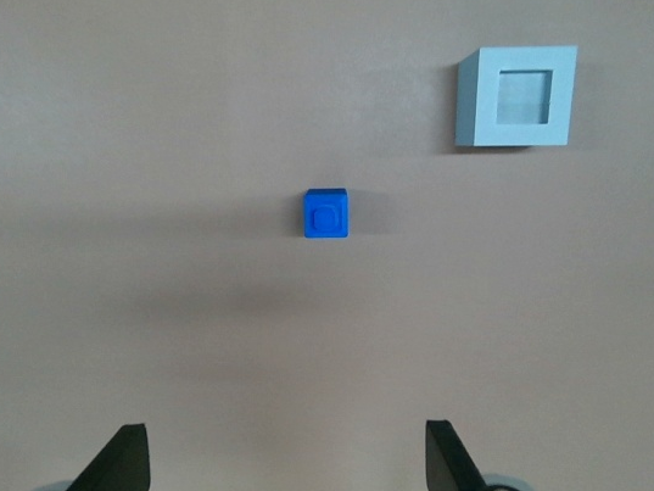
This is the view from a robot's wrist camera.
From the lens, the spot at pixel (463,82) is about 50.1 cm away.
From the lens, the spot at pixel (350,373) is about 59.9 cm away.
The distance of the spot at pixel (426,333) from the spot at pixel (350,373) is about 11.0 cm.
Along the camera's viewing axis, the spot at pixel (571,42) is 51.2 cm out.
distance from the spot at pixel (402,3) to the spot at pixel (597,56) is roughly 22.0 cm
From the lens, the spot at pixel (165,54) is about 52.4 cm away.
